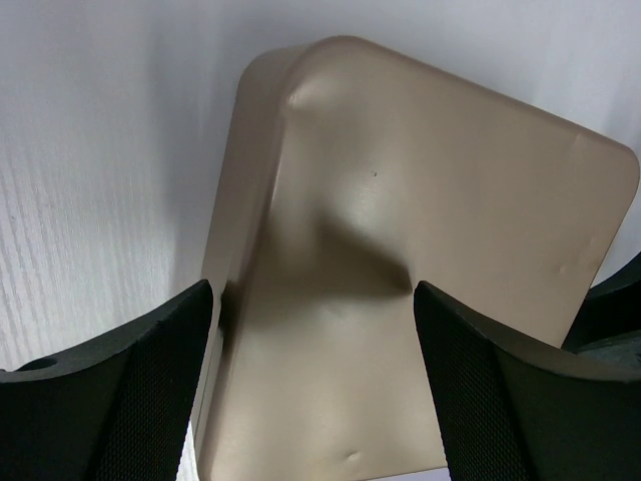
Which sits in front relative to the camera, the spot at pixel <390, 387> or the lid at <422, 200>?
I'd say the lid at <422, 200>.
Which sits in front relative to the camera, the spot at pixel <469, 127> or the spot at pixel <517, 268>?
I'd say the spot at pixel <469, 127>.
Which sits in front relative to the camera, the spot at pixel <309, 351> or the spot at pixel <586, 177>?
I'd say the spot at pixel <309, 351>.
